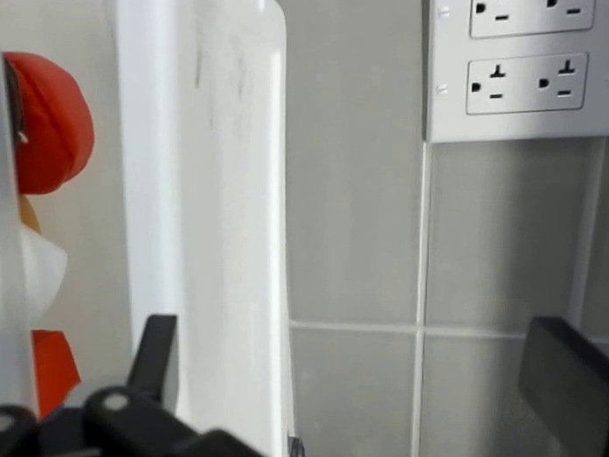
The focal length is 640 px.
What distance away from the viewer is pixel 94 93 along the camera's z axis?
33.3 cm

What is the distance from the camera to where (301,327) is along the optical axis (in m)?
0.491

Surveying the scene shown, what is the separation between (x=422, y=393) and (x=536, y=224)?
15.2 centimetres

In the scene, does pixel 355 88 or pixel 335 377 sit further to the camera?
pixel 335 377

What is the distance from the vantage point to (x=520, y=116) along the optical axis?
41.7 cm

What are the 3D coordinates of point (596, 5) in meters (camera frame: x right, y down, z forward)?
(0.162, -0.125, 0.392)

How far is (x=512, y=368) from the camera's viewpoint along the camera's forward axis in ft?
1.582

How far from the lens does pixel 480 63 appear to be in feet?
1.339

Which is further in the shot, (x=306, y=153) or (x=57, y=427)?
(x=306, y=153)

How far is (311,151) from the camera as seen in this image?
0.442 m

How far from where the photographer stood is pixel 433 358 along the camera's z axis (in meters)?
0.485

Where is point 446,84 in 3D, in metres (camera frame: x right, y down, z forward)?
(0.086, -0.088, 0.415)

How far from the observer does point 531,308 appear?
46.4 cm

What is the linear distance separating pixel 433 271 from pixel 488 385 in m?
0.102

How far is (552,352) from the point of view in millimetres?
151

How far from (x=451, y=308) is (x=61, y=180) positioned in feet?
0.985

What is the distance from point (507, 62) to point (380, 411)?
0.268 metres

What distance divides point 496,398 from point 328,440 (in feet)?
0.443

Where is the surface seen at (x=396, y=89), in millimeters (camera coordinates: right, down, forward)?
(57, -88, 423)

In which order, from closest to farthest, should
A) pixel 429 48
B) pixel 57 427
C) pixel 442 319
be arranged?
pixel 57 427, pixel 429 48, pixel 442 319

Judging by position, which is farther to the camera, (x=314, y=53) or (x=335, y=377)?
(x=335, y=377)

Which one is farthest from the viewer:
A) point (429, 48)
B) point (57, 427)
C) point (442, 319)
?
point (442, 319)

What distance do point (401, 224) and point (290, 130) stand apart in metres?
0.100
